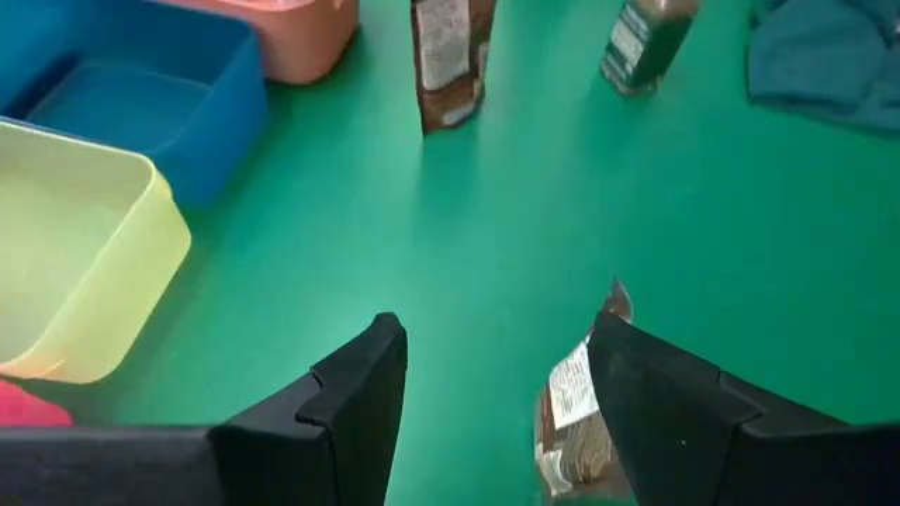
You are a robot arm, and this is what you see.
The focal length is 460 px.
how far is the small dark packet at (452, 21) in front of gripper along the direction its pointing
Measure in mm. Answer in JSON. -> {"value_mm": 227}
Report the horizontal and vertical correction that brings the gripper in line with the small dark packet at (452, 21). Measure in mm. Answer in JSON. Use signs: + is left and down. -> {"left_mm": 12, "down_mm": -98}
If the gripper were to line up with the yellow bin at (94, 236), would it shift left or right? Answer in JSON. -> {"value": "left"}
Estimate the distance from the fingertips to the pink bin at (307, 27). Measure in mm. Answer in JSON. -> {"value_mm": 305}
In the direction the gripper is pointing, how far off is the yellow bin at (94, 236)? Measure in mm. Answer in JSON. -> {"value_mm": 189}
